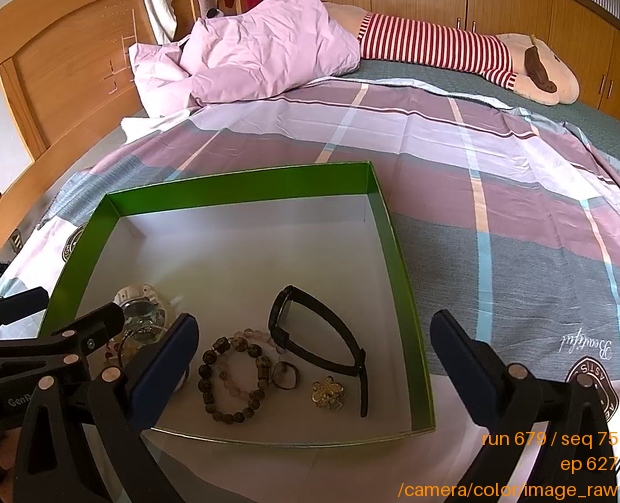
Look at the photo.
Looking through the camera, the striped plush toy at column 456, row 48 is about 60.9 centimetres away.
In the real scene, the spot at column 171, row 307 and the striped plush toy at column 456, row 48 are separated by 97.1 centimetres, point to point.
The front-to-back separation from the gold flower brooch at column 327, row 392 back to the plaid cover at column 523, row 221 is 9.0 centimetres.
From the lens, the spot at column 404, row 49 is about 66.7 centimetres away.
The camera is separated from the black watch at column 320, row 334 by 20.7 centimetres.
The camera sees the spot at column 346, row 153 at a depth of 36.1 centimetres.
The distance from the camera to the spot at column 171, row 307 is 20.8 centimetres.
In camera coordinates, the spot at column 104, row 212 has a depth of 23.2 centimetres.
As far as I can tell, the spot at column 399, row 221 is 27.3 centimetres from the camera.
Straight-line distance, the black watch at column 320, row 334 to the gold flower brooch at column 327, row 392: 5.1 centimetres.
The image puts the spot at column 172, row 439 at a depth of 15.6 centimetres.
